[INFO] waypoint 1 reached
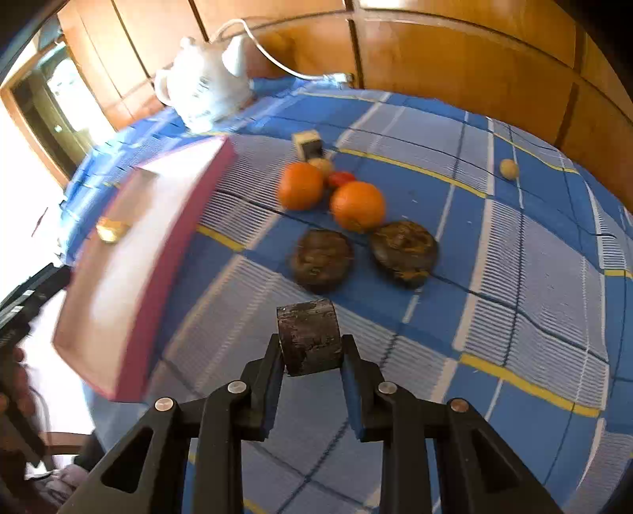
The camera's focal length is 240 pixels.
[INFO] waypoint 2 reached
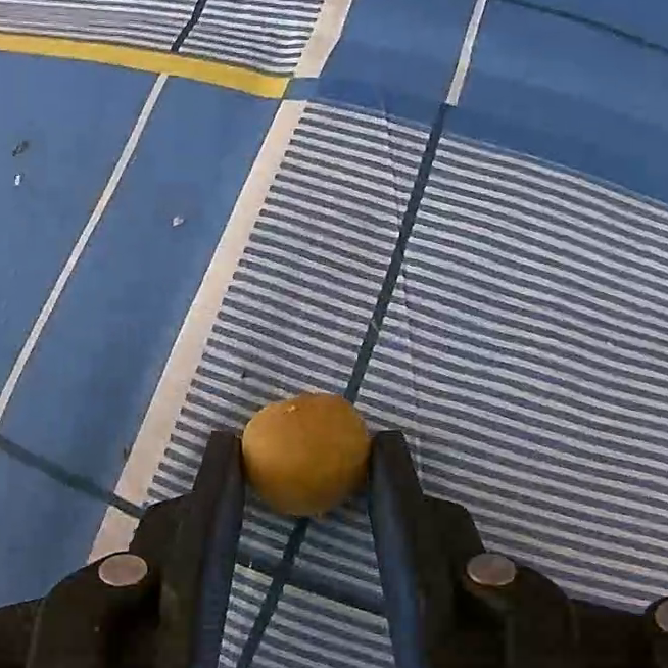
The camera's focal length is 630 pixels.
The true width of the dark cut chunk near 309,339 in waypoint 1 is 2.8 cm.
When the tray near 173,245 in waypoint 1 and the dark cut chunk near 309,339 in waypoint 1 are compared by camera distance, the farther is the tray.
